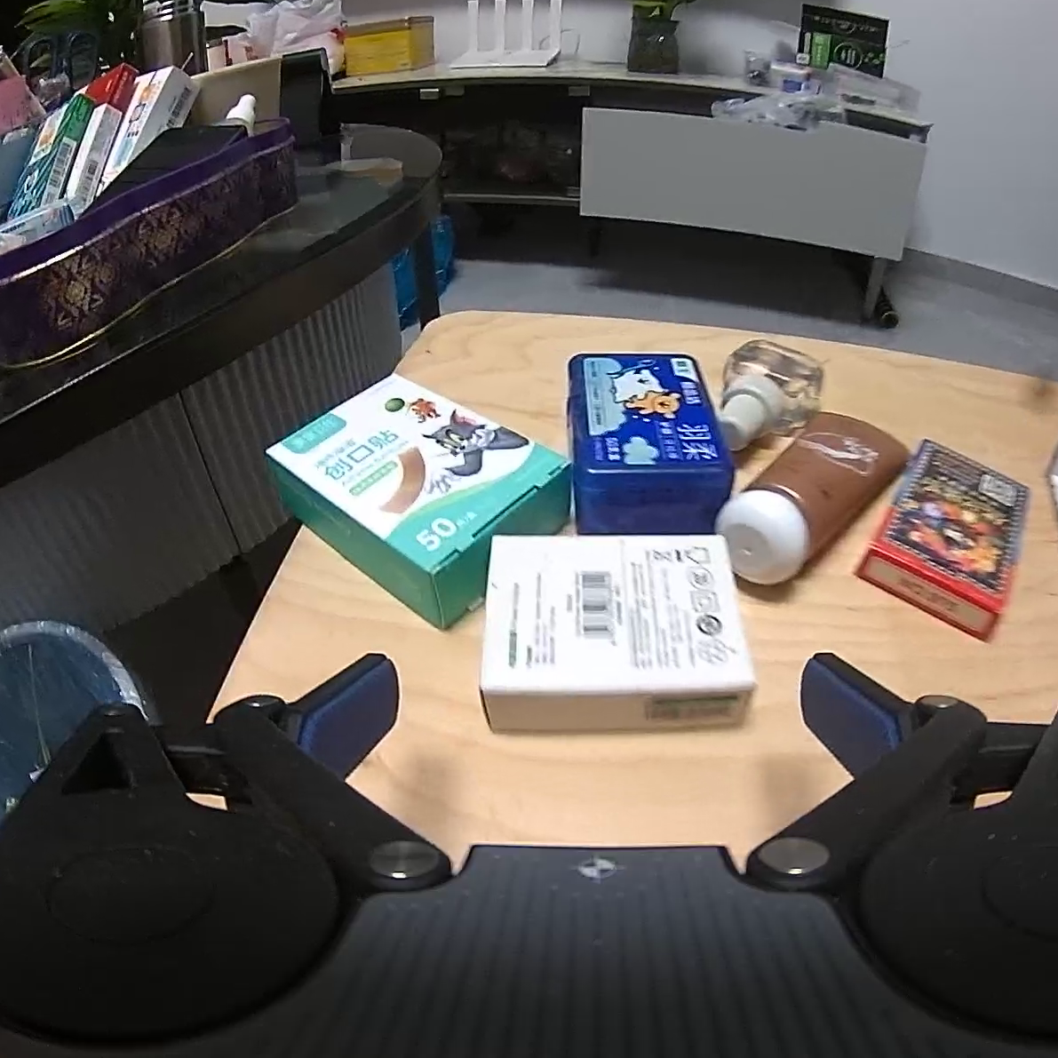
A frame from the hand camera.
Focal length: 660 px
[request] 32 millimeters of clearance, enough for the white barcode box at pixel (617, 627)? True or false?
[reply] False.
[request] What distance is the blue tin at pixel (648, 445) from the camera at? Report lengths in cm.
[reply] 23.6 centimeters, roughly.
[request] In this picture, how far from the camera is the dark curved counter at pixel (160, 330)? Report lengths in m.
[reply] Roughly 0.252 meters from the viewpoint.
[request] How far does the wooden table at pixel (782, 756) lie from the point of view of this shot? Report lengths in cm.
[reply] About 18.3 centimeters.
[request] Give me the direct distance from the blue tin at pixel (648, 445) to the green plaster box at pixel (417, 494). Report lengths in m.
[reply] About 0.083 meters, straight-line.
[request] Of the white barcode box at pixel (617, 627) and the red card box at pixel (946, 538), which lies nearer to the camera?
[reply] The closer one is the white barcode box.
